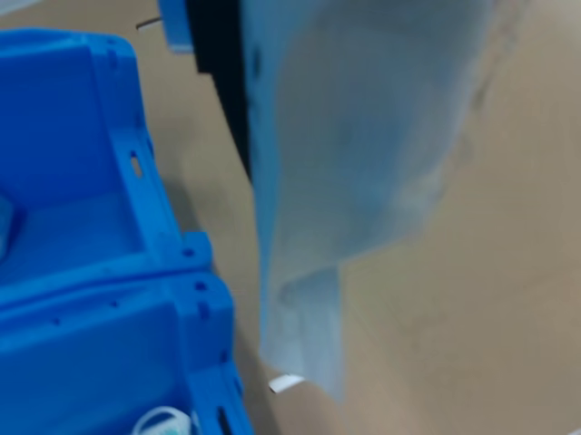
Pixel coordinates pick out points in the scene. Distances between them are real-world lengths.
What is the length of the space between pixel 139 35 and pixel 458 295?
33.0 cm

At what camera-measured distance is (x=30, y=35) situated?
280mm

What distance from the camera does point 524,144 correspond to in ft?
1.196

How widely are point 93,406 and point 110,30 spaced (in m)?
0.339

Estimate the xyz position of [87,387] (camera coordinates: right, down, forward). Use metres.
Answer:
(-0.083, 0.069, 0.229)

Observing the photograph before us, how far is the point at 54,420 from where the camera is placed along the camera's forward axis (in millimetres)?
237

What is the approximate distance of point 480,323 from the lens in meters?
0.304

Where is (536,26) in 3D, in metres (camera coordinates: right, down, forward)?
(0.180, -0.141, 0.421)

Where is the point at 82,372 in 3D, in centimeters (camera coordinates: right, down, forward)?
(-8.1, 6.1, 21.9)

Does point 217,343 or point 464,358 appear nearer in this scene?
point 217,343

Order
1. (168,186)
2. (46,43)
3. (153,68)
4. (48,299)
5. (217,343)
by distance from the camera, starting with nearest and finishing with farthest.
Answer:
(48,299) < (217,343) < (46,43) < (168,186) < (153,68)

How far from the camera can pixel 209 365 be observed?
9.36 inches

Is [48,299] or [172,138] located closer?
[48,299]

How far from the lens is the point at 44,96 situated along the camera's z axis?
298mm

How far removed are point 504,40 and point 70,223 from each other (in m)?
0.330

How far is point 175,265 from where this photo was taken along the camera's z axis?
0.213 meters

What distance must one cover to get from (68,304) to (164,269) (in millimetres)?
35

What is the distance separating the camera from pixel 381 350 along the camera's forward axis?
0.993 ft

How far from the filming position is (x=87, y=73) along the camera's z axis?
29.7cm

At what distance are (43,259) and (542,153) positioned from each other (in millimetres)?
316

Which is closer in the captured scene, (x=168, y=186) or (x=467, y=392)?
(x=467, y=392)

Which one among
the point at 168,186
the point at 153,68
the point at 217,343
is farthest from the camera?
the point at 153,68

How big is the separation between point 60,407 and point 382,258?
0.612 ft
